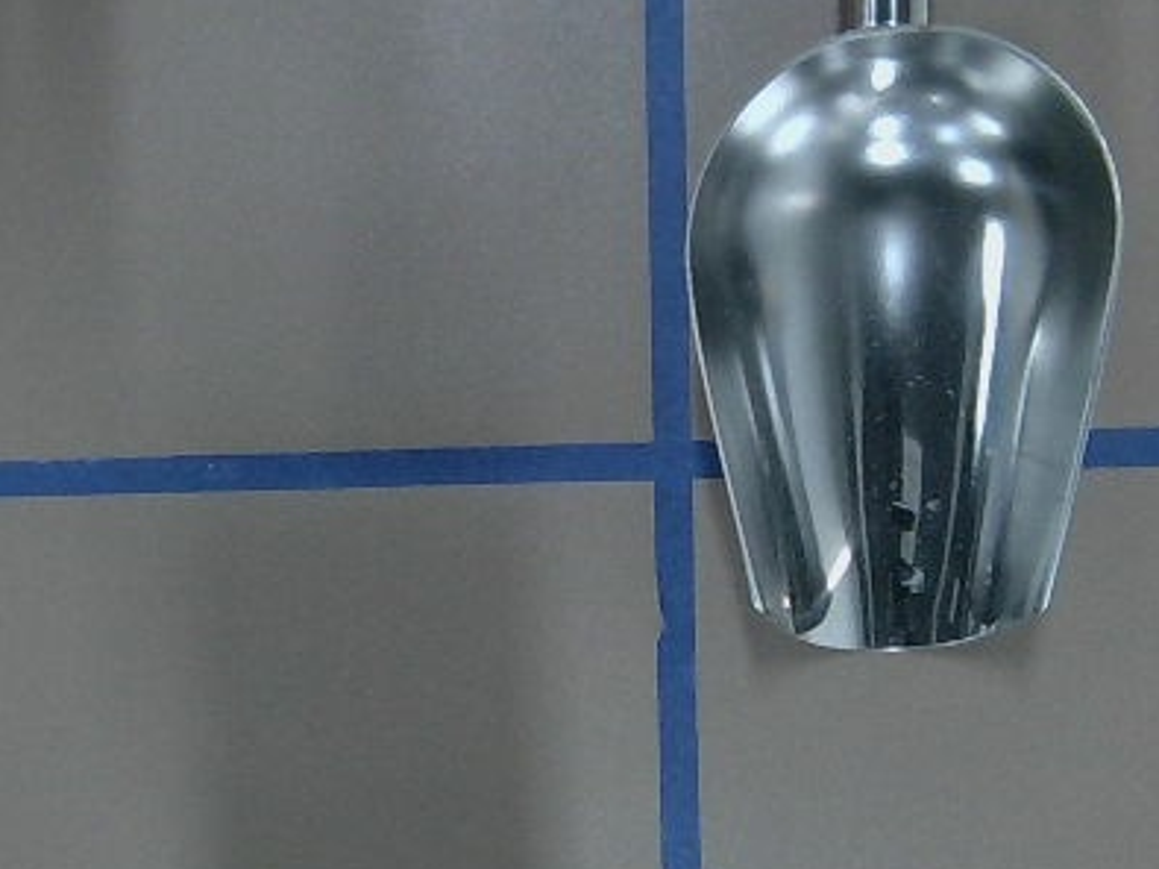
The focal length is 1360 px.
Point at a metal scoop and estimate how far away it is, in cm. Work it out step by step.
Pixel: (905, 371)
Opposite edges: (690, 217), (1119, 217)
Apparent size = 1119 - 690 = 429 px
Real size: about 9.5 cm
Distance from the camera = focal length * real size / apparent size = 1360 * 9.5 / 429 = 30.1 cm
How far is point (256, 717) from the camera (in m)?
0.362
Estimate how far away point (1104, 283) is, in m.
0.305
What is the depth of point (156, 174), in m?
0.369
